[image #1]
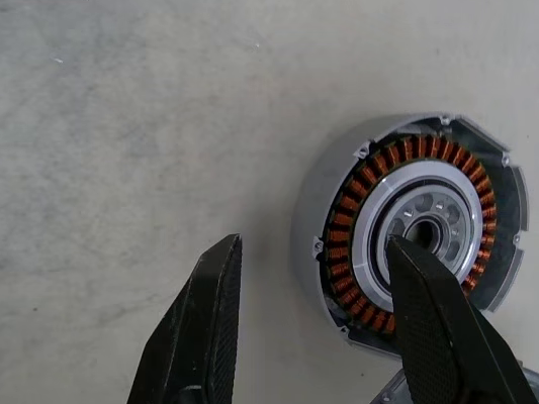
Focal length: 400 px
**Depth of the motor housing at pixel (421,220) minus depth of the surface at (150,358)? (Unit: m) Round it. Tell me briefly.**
0.07 meters farther.

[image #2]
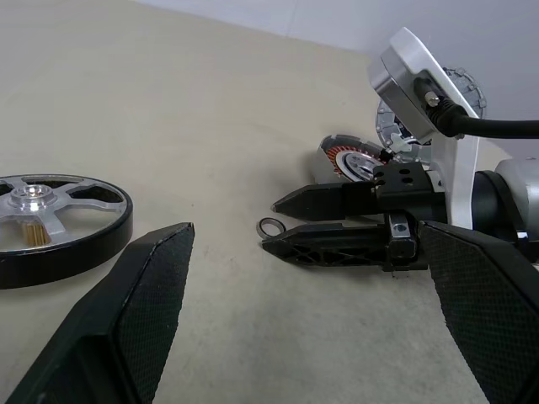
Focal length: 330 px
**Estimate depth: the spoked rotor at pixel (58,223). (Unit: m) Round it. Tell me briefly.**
About 0.13 meters from the camera.

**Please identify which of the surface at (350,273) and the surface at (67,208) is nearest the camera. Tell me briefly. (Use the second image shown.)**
It looks like the surface at (67,208) is nearer.

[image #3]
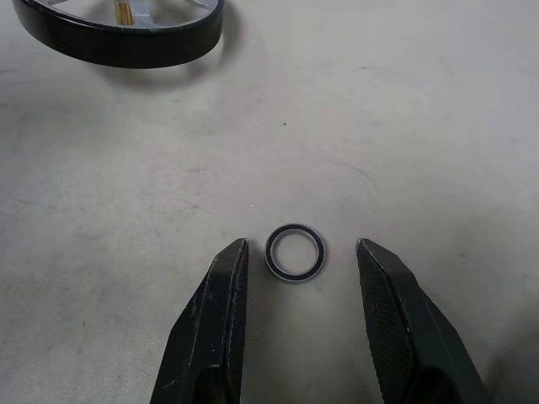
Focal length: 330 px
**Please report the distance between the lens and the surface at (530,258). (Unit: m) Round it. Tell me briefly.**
Estimated at 0.11 meters.

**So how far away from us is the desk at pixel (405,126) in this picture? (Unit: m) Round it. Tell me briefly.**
It's about 0.14 meters away.

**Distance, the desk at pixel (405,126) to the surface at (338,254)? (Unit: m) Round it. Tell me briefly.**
About 0.06 meters.

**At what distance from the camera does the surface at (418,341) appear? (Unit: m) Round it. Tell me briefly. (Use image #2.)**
0.18 meters, roughly.

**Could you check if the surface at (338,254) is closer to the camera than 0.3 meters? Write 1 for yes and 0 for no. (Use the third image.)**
1

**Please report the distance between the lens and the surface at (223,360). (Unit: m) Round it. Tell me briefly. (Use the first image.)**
0.07 meters, roughly.

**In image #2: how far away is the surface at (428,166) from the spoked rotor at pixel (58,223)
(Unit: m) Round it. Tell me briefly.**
About 0.19 meters.

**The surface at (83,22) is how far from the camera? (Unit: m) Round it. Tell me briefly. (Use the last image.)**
I'd say 0.10 meters.

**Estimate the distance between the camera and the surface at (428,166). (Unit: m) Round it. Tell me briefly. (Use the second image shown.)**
Somewhere near 0.20 meters.

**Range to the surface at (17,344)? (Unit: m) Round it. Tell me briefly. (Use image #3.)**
0.09 meters.

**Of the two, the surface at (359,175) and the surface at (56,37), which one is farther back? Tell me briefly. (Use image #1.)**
The surface at (359,175), I'd say.

